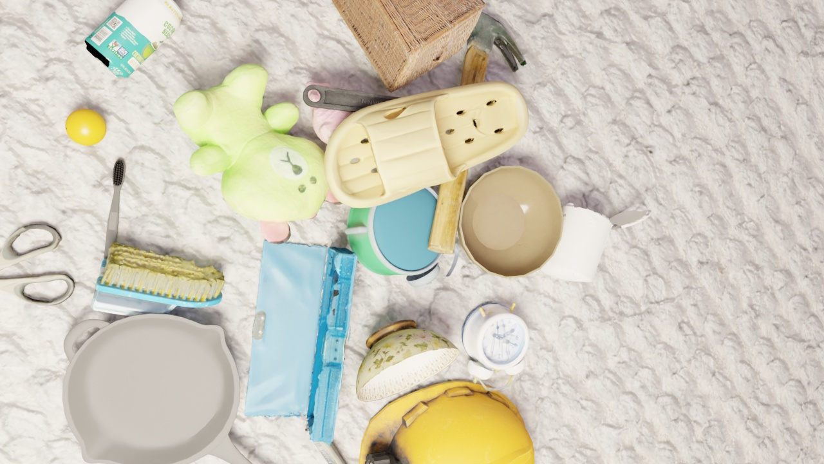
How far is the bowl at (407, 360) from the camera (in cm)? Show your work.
Edge pixels: (357, 398), (456, 346)
True size across the line of sight: about 14.4 cm
Size in the image = sqrt((456 - 357)^2 + (398 - 346)^2) = 112 px
Focal length: about 590 px
Distance from the camera = focal length * true size / size in the image = 590 * 14.4 / 112 = 75.9 cm
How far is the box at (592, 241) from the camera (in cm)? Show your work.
Edge pixels: (540, 270), (649, 211)
True size across the line of sight: about 17.9 cm
Size in the image = sqrt((649 - 540)^2 + (270 - 211)^2) = 124 px
Distance from the camera = focal length * true size / size in the image = 590 * 17.9 / 124 = 85.2 cm
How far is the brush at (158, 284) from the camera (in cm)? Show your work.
Edge pixels: (98, 277), (221, 299)
True size across the line of sight: about 14.5 cm
Size in the image = sqrt((221 - 98)^2 + (299 - 277)^2) = 125 px
Distance from the camera = focal length * true size / size in the image = 590 * 14.5 / 125 = 68.4 cm
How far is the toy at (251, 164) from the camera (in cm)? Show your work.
Edge pixels: (201, 90), (310, 218)
True size across the line of sight: about 19.7 cm
Size in the image = sqrt((310 - 201)^2 + (218 - 90)^2) = 168 px
Distance from the camera = focal length * true size / size in the image = 590 * 19.7 / 168 = 69.2 cm
